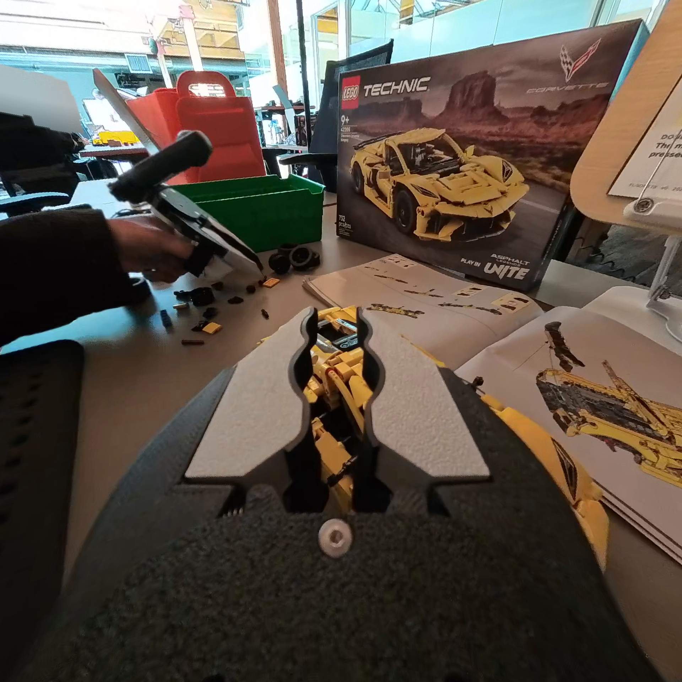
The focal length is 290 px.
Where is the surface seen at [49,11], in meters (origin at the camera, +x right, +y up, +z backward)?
(-3.942, 4.451, -3.870)

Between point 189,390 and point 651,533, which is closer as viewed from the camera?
point 651,533

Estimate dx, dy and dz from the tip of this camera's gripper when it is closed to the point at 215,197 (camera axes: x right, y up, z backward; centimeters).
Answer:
(-28.3, 30.8, -49.2)

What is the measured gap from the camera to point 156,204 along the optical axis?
336mm

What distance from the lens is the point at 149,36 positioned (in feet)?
14.564

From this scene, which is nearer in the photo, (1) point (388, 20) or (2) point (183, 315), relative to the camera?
(2) point (183, 315)

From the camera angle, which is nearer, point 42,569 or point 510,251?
point 42,569

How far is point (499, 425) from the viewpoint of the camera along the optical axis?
0.245 ft

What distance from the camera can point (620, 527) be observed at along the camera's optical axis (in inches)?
6.83

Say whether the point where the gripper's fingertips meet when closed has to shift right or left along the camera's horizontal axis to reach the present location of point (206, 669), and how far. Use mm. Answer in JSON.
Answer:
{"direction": "left", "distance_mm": 17}

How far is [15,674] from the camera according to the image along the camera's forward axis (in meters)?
0.124

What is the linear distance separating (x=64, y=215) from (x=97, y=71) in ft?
2.179

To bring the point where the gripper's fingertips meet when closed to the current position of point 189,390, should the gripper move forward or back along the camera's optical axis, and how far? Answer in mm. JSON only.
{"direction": "forward", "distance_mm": 123}

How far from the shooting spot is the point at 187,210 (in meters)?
0.367

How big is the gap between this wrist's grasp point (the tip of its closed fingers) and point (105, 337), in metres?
0.348

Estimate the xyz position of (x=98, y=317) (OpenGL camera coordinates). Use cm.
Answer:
(-32.9, 3.3, -38.9)

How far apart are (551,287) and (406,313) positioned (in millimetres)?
237

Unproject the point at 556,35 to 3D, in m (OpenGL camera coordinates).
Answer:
(0.217, 0.308, -0.288)

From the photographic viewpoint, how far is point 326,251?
1.828 feet

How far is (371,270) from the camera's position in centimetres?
46.8

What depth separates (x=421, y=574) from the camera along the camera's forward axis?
4.5 cm

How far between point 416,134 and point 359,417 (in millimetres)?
441

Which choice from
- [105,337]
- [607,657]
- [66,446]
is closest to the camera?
[607,657]

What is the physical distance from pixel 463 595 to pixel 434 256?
1.594ft

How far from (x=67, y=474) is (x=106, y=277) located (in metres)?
0.217

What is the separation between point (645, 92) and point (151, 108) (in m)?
1.140

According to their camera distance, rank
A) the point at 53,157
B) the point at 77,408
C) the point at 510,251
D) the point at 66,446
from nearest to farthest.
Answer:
the point at 66,446 → the point at 77,408 → the point at 510,251 → the point at 53,157
